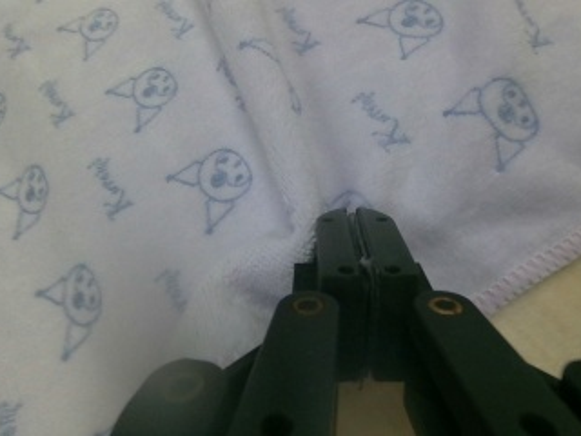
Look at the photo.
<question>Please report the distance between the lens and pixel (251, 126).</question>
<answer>14.9cm from the camera.</answer>
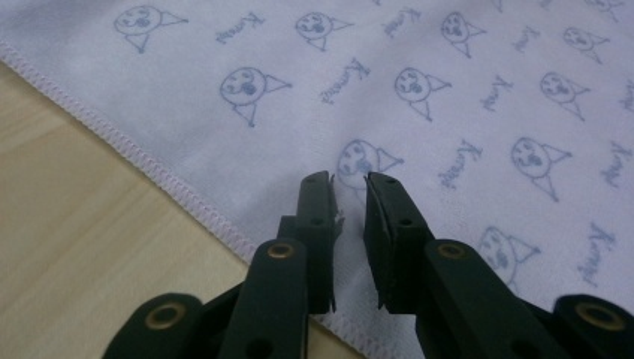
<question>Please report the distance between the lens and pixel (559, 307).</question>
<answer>5.5cm from the camera.</answer>
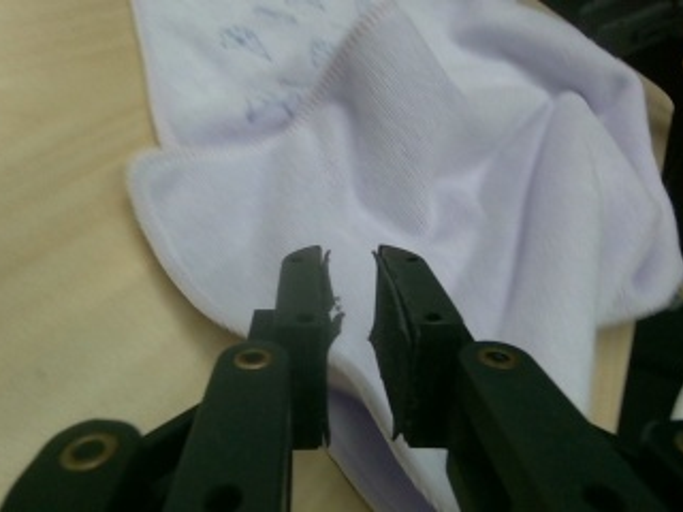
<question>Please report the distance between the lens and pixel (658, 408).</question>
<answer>28.2cm from the camera.</answer>
